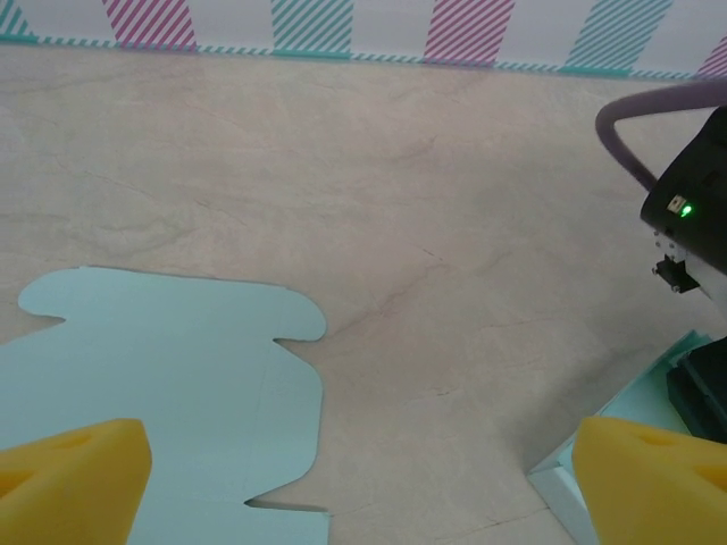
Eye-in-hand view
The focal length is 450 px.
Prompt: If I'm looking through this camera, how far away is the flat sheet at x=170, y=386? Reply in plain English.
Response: The estimated depth of the flat sheet at x=170, y=386 from the camera is 28.4 centimeters.

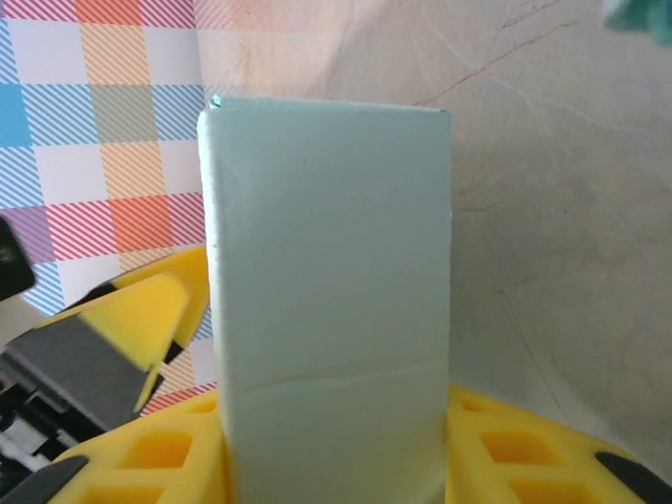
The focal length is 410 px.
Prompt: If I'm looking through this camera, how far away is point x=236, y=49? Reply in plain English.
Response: The estimated depth of point x=236, y=49 from the camera is 37.5 centimeters.

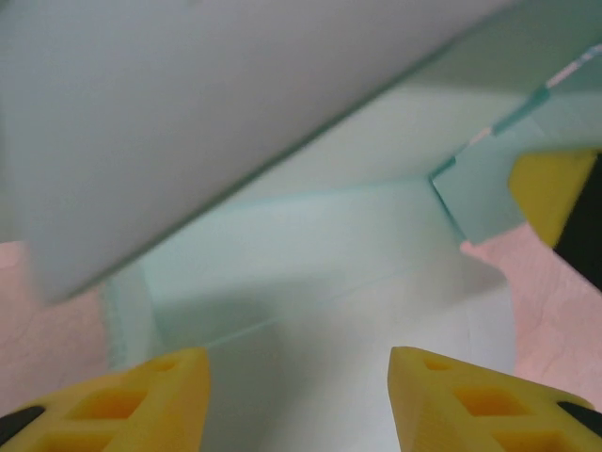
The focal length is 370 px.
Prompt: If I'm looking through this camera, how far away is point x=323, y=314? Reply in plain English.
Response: The estimated depth of point x=323, y=314 from the camera is 19.9 centimeters.

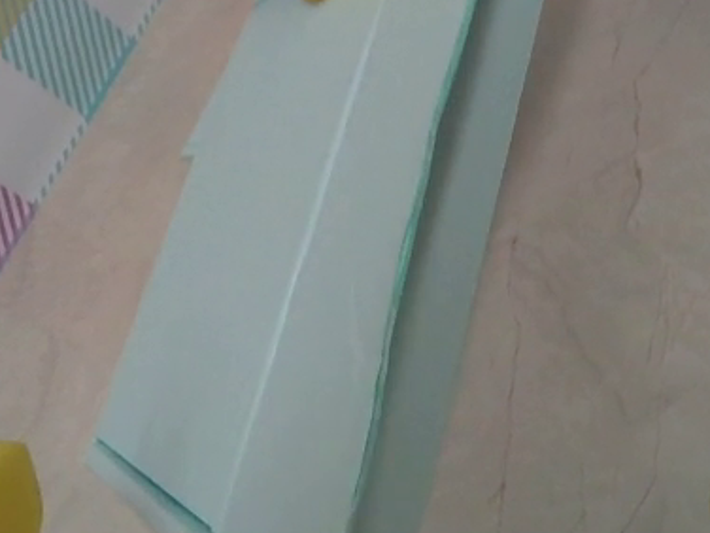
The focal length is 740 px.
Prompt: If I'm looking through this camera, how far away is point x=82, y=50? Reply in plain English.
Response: The estimated depth of point x=82, y=50 from the camera is 63.3 centimeters.

